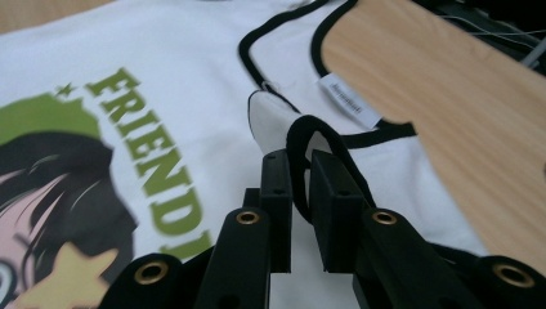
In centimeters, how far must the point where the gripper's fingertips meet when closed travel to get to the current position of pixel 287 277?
5.5

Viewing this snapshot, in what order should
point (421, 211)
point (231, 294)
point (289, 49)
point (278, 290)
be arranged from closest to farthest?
point (231, 294)
point (278, 290)
point (421, 211)
point (289, 49)

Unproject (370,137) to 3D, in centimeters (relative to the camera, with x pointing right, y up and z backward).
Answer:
(6.2, 1.1, -17.9)

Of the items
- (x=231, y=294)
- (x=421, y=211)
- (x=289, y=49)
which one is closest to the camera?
(x=231, y=294)

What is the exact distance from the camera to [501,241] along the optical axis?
14.7 centimetres

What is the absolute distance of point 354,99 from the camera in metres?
0.191

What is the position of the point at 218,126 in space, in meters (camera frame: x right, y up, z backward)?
(-0.033, 0.017, -0.173)

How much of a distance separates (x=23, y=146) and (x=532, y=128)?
32.7cm

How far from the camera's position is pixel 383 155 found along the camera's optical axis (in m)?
0.173

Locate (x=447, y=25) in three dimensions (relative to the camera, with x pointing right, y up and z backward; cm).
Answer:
(16.6, 12.3, -26.4)

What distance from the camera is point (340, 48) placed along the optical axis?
23.4cm

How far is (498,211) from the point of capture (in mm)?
157

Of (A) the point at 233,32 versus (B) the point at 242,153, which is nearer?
(B) the point at 242,153

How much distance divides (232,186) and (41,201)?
0.318ft

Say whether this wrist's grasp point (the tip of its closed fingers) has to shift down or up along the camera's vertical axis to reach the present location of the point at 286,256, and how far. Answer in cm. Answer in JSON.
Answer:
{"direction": "down", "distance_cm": 2.2}

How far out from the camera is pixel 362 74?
0.216 m

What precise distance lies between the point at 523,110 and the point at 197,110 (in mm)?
234

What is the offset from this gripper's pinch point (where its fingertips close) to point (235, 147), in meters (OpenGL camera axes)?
(-0.031, 0.010, -0.053)

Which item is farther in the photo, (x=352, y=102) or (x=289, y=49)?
(x=289, y=49)

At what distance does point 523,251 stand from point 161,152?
20.2 centimetres

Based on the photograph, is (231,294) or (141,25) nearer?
(231,294)

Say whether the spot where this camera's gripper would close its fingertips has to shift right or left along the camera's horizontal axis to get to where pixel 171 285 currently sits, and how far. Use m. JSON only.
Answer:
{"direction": "left", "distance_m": 0.028}

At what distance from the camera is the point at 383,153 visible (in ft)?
0.569

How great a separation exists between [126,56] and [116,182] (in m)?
0.107

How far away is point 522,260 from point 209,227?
0.160 meters

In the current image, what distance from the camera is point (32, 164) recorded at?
15.3cm

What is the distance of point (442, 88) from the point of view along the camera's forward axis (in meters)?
0.213
